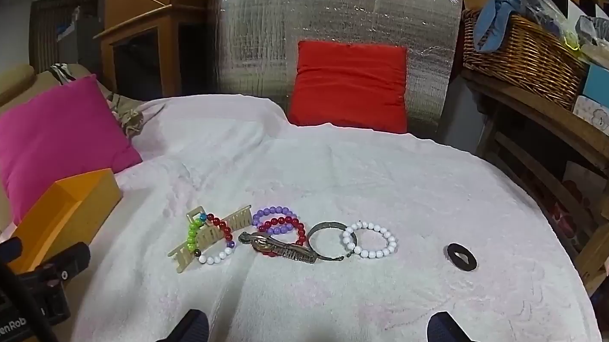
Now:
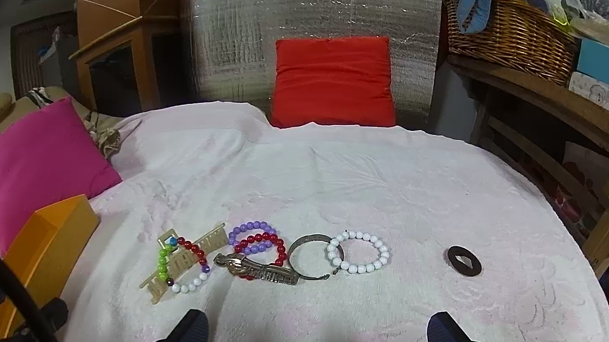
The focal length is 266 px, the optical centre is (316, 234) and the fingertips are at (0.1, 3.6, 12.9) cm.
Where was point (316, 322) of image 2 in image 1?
[330, 295]
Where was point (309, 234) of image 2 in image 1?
[327, 221]
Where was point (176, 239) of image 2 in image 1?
[206, 215]
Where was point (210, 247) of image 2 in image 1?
[235, 226]
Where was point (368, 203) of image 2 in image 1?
[378, 199]
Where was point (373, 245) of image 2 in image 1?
[382, 235]
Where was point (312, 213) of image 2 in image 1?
[329, 204]
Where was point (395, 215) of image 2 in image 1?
[402, 211]
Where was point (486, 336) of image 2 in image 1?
[477, 321]
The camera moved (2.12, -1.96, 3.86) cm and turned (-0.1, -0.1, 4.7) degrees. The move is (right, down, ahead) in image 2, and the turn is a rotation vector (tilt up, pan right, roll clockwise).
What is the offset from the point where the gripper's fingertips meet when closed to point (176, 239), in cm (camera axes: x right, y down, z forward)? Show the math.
In image 1: (206, 215)
Lens distortion: too large to triangulate
Depth ~ 27.8 cm
Right of the camera ~ -16.2 cm
Down from the camera ~ 0.5 cm
From the fingertips = (right, down, depth) - fingertips = (-16.2, 0.5, 27.8) - (0.1, 3.6, 12.9) = (-16.3, -3.1, 14.9) cm
Is that point where the fingertips would close? no
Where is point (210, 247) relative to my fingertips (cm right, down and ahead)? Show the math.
In image 1: (235, 226)
Lens distortion: too large to triangulate
Depth ~ 30.8 cm
Right of the camera ~ -13.0 cm
Down from the camera ~ 1.6 cm
From the fingertips = (right, down, depth) - fingertips = (-13.0, 1.6, 30.8) - (0.1, 3.6, 12.9) = (-13.1, -2.0, 17.9) cm
Is that point where the fingertips would close? no
